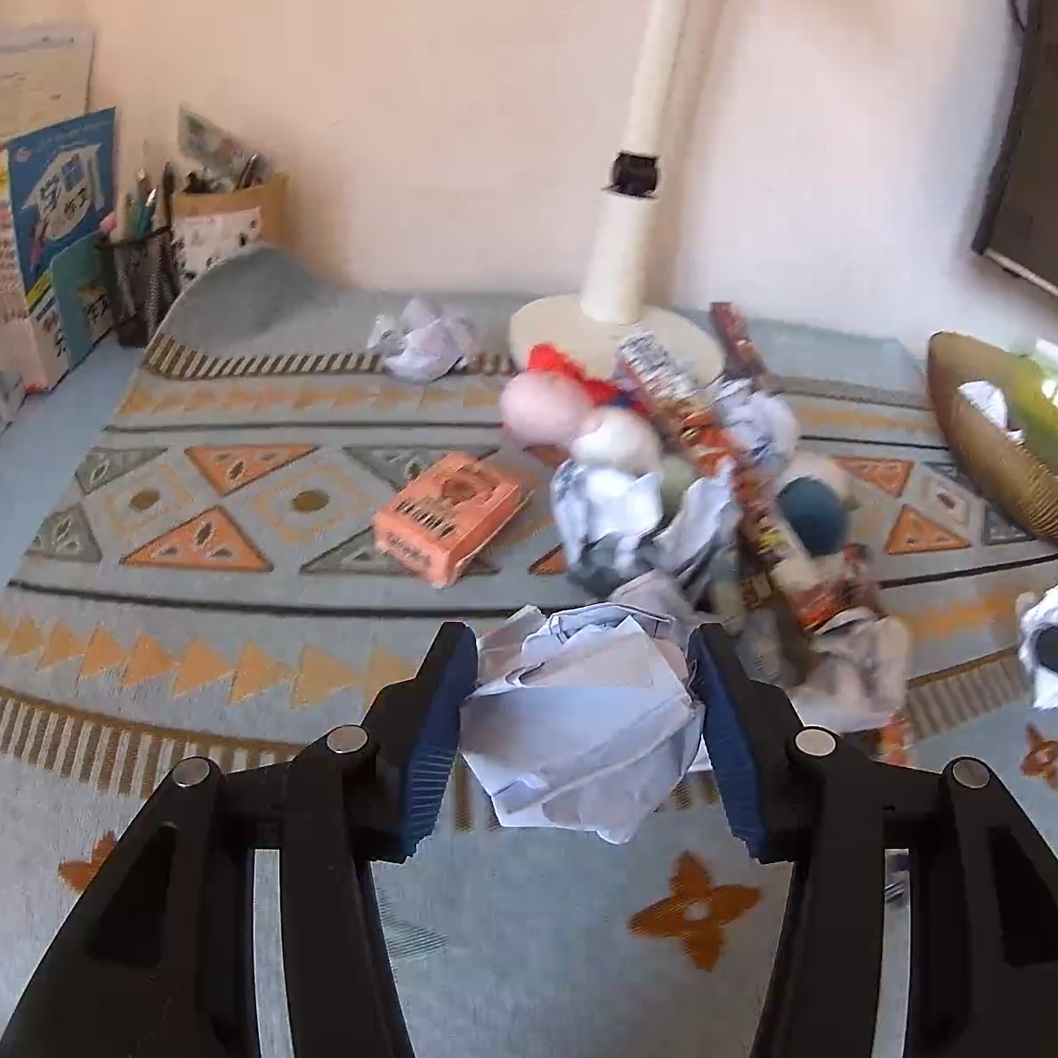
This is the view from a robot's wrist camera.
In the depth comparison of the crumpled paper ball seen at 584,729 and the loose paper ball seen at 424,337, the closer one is the crumpled paper ball.
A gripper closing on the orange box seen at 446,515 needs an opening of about 6.1 centimeters.
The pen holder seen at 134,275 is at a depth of 30.3 centimeters.
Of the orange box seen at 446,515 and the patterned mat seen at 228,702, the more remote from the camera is the orange box.
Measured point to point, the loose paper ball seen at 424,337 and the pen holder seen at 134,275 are 27.5 centimeters apart.
